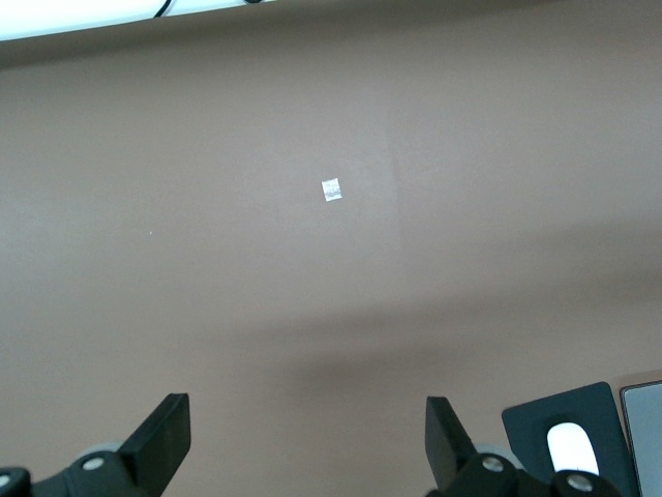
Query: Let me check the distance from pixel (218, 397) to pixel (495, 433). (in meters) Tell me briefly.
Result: Measured in 3D, the distance from pixel (218, 397) to pixel (495, 433) is 0.419 m.
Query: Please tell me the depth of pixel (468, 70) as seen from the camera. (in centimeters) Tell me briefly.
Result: Pixel (468, 70) has a depth from the camera of 56.8 cm.
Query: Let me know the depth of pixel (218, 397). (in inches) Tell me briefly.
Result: From the viewpoint of this photo, pixel (218, 397) is 23.9 in away.
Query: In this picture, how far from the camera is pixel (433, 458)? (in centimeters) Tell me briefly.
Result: In this image, the depth of pixel (433, 458) is roughly 13.5 cm.
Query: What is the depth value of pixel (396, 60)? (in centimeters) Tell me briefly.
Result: Pixel (396, 60) is at a depth of 57.1 cm.
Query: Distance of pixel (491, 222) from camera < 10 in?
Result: no
